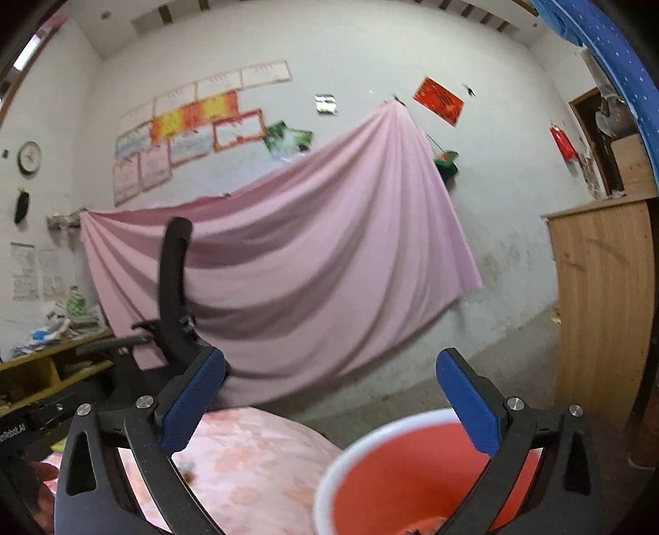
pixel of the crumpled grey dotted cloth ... can't see any crumpled grey dotted cloth
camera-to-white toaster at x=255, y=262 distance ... no white toaster in this image
